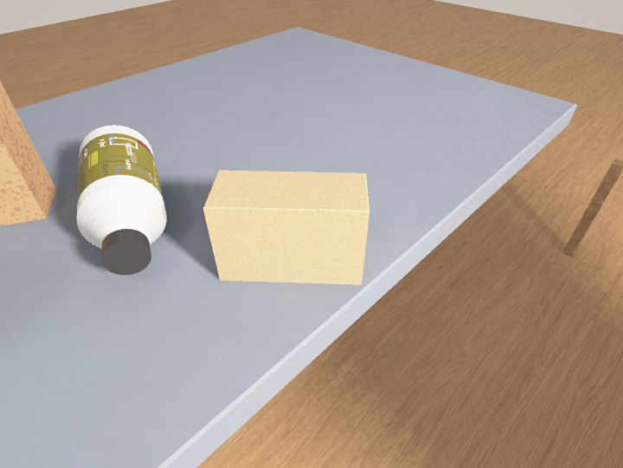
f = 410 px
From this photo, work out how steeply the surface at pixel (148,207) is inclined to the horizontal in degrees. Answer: 63°
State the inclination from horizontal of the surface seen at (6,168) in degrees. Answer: 90°
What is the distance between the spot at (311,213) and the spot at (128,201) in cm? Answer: 13.0 cm
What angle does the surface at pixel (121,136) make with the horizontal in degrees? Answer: 21°
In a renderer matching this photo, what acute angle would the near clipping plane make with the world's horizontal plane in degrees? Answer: 48°
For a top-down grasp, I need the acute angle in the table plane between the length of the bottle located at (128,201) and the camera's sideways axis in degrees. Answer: 68°
